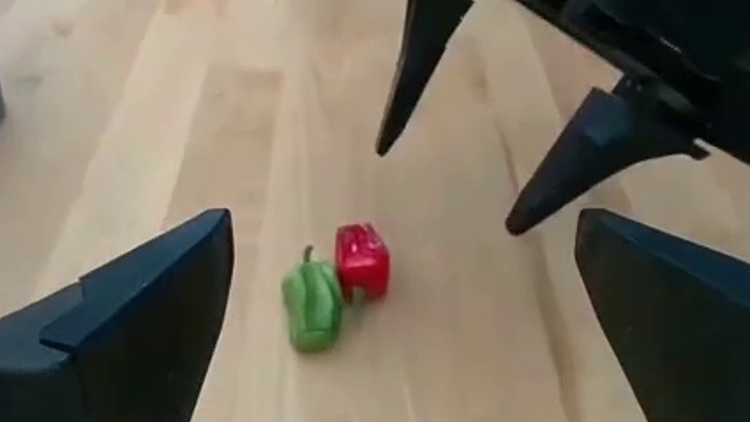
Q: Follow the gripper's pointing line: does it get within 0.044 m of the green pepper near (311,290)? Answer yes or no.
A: No
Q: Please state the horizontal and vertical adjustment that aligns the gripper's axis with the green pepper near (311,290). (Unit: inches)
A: left 1.1, down 3.4
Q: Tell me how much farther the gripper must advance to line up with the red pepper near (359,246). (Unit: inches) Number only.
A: 5.2
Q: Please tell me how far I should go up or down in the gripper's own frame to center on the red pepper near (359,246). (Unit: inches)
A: down 3.0
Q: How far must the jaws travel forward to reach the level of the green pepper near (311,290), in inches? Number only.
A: 4.3
